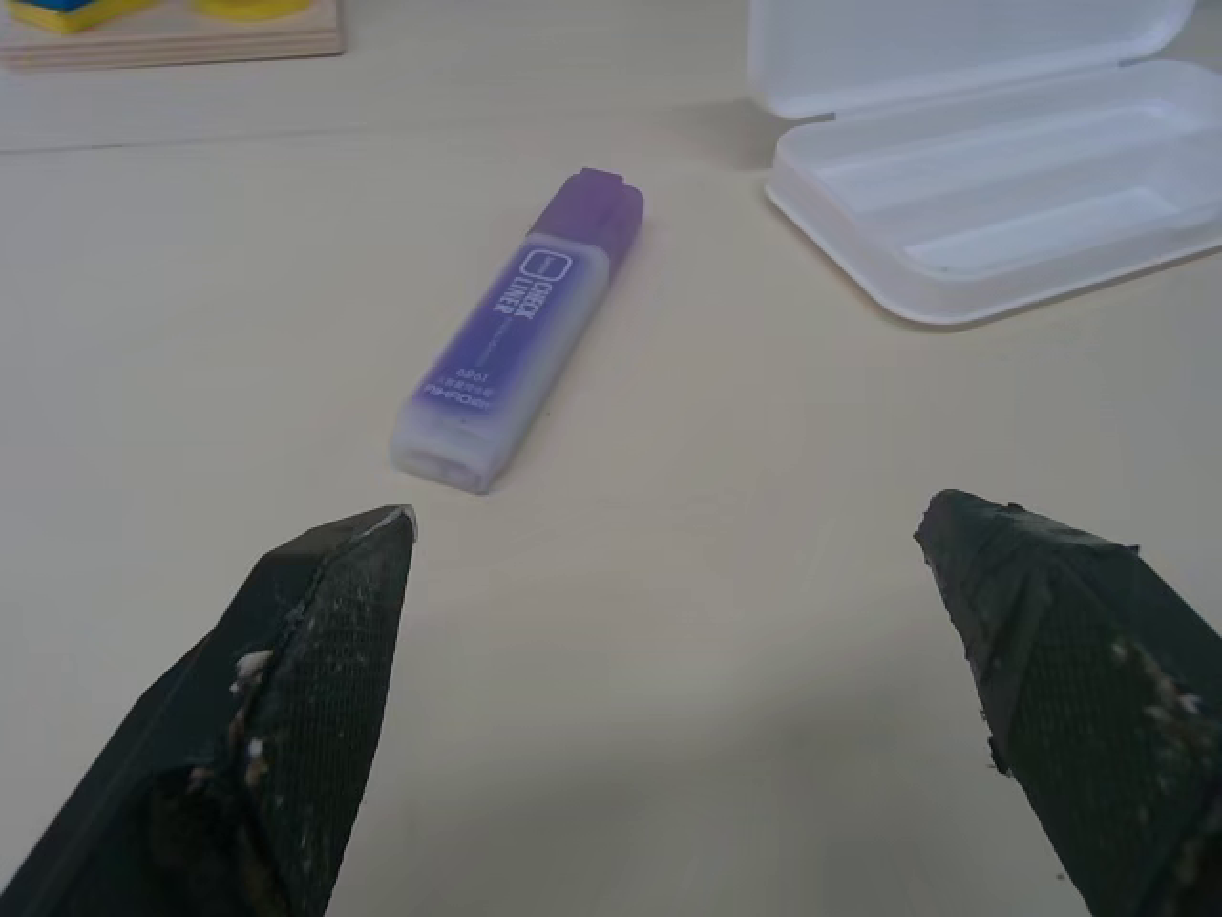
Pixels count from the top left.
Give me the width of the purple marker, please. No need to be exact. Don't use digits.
One inch
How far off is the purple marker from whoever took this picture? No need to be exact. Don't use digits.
Seven inches
